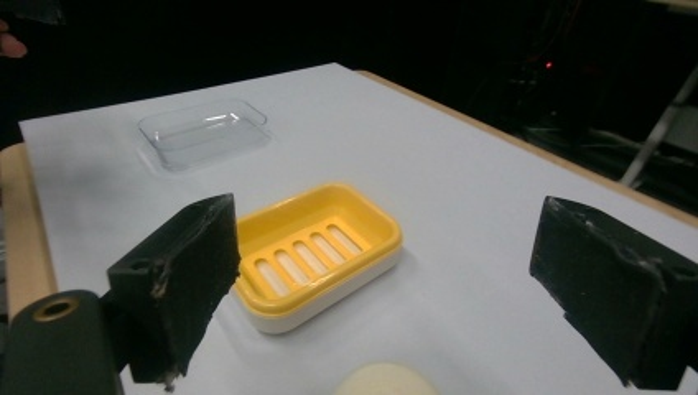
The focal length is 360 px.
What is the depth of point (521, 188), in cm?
40.4
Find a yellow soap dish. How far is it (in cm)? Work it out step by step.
Location: (318, 242)
Edges: (234, 289), (385, 214)
Size in the image = √((385 − 234)² + (289 − 214)²) = 169 px
Physical size ≈ 12.9 cm
Distance from the camera = focal length × physical size / size in the image = 360 × 12.9 / 169 = 27.5 cm
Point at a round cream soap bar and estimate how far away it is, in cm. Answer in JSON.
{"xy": [379, 379], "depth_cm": 18.9}
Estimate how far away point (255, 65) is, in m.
1.070
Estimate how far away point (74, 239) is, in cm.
29.9
